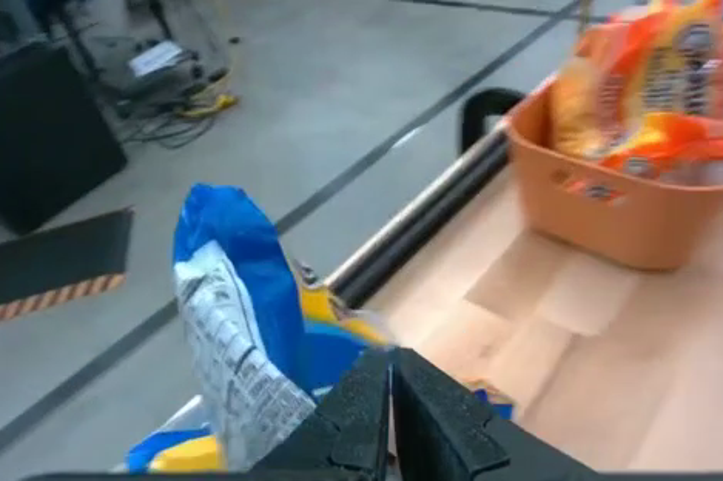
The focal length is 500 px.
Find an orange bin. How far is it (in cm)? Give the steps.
Position in the image: (635, 218)
Opposite edges: (509, 137), (699, 239)
Apparent span = sqrt((699 - 509)**2 + (239 - 137)**2) = 216 px
Actual span ~ 13.1 cm
Distance from the camera = focal length * actual span / apparent span = 500 * 13.1 / 216 = 30.3 cm
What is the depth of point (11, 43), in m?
2.24
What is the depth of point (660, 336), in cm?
29.3
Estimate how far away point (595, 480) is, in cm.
3.5
